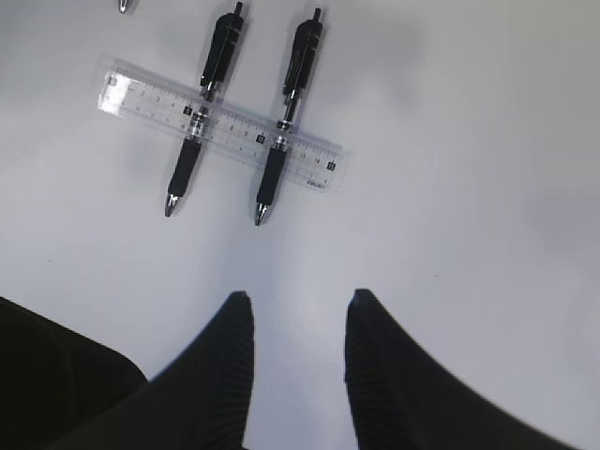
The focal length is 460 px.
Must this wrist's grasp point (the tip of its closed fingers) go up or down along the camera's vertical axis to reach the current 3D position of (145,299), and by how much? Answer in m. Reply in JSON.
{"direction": "down", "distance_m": 0.040}

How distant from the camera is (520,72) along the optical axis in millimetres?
309

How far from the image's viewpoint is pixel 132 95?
30.5 centimetres

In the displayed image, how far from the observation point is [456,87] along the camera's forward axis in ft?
1.017

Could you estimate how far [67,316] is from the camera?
1.073ft

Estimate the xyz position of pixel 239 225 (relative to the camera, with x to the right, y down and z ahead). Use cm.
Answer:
(-4.3, 1.3, 32.0)

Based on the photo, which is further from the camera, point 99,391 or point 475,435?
point 99,391

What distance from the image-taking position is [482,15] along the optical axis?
0.304 meters

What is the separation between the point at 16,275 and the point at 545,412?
39.0 centimetres

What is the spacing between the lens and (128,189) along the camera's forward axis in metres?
0.316

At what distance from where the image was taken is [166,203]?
310 mm

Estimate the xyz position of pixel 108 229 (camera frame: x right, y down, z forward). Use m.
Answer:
(-0.134, 0.015, 0.319)

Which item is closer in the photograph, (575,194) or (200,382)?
(200,382)

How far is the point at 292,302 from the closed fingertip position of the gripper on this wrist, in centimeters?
21.1

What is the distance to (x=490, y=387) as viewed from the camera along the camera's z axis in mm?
335

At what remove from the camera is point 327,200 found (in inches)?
12.55

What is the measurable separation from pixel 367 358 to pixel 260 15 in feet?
0.872

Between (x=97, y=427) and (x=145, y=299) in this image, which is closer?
(x=97, y=427)

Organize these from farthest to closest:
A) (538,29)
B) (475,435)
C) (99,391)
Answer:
(99,391)
(538,29)
(475,435)

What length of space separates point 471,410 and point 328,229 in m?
0.253

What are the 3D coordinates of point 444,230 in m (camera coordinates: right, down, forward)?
(0.100, 0.016, 0.321)

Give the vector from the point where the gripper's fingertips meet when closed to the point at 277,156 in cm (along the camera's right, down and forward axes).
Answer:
(-1.5, -5.9, 18.4)

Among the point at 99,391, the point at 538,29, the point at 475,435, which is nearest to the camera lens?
the point at 475,435

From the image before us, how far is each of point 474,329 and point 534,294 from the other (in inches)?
1.90

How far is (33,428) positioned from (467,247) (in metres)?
0.337

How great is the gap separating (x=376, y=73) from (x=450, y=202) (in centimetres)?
10.1

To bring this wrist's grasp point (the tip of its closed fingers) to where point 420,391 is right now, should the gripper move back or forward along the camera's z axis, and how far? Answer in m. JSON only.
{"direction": "back", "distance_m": 0.048}
